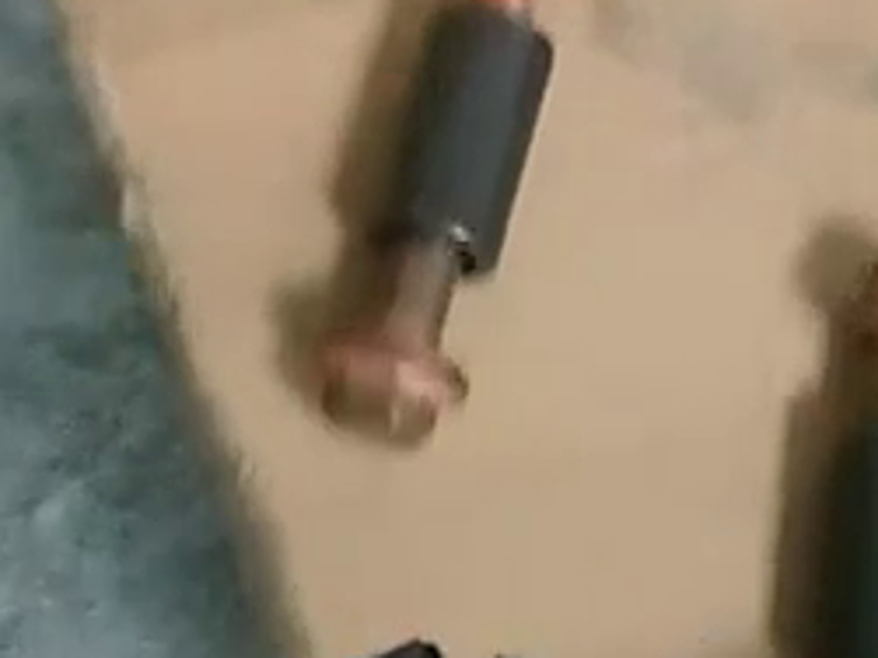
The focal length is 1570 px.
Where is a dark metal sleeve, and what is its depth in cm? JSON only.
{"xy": [480, 82], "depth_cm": 21.1}
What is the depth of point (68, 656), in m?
0.196
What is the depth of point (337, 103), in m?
0.221
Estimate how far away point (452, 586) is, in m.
0.210
